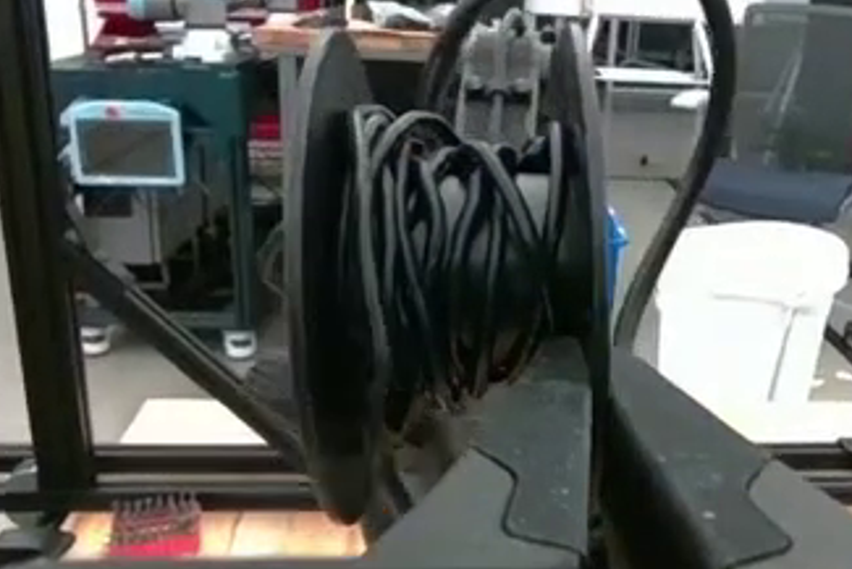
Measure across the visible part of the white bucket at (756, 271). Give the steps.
Physical size ≈ 37.2 cm
Edge pixels: (659, 315), (827, 315)
Size in the image = 827 − 659 = 168 px
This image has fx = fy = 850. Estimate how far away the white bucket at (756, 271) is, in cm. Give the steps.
Depth = focal length × physical size / size in the image = 850 × 37.2 / 168 = 188.2 cm
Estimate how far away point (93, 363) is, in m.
2.469
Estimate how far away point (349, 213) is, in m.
0.115
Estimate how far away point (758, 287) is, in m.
1.782
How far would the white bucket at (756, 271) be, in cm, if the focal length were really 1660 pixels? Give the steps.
Depth = focal length × physical size / size in the image = 1660 × 37.2 / 168 = 367.6 cm
